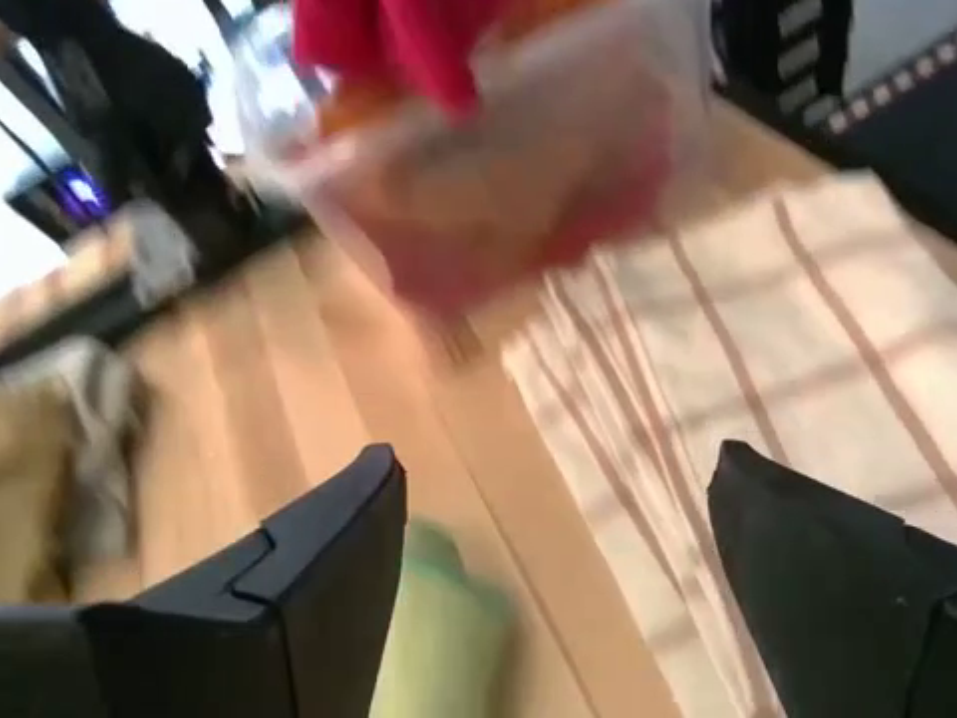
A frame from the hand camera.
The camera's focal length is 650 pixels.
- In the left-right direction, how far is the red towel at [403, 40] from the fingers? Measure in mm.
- Left 48 millimetres.
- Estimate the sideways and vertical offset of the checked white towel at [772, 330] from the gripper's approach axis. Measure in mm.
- Right 127 millimetres; down 37 millimetres.
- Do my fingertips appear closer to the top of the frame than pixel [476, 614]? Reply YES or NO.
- YES.
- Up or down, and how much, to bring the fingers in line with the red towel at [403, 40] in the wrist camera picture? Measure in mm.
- Up 91 millimetres.
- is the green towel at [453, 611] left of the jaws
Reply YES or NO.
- YES.
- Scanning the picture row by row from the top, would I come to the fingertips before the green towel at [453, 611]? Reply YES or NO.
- YES.
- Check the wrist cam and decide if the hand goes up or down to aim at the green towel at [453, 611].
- Down.
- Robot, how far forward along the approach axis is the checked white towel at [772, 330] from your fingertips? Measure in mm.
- About 212 millimetres.
